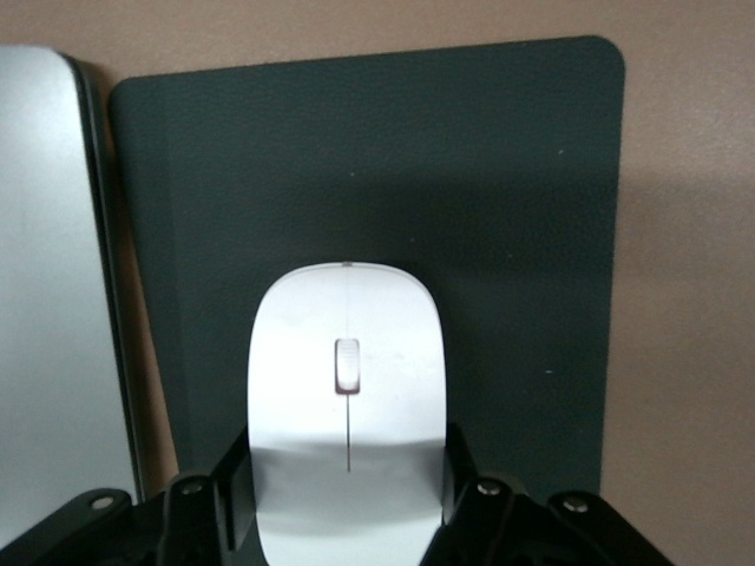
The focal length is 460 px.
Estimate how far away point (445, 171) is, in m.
0.147
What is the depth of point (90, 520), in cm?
9.9
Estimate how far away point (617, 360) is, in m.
0.158
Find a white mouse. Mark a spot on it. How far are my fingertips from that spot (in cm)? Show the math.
Where the fingertips would meet: at (352, 460), depth ≈ 16.4 cm
White mouse: at (347, 368), depth ≈ 13.2 cm
Ahead = object depth − fingertip depth = 13.2 − 16.4 = -3.2 cm
Right of the fingertips ≈ 0.1 cm
Down from the fingertips ≈ -3.9 cm
Total distance = √(ahead² + right² + down²) = √((-3.2)² + 0.1² + (-3.9)²) = 5.0 cm
